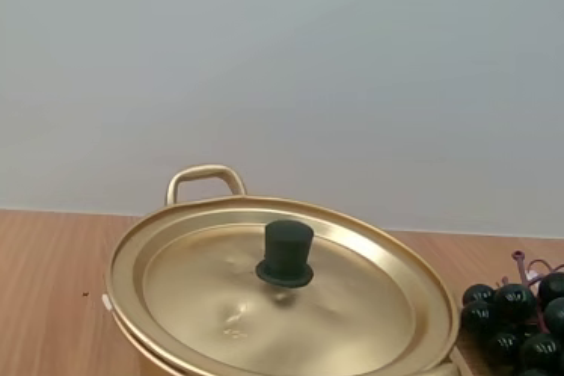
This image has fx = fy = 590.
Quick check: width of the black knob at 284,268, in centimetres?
2.1 cm
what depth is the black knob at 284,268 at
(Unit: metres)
0.282 m
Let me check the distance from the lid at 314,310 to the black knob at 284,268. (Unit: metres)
0.025 m
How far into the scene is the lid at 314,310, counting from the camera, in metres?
0.271 m
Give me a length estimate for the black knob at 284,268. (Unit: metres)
0.031 m
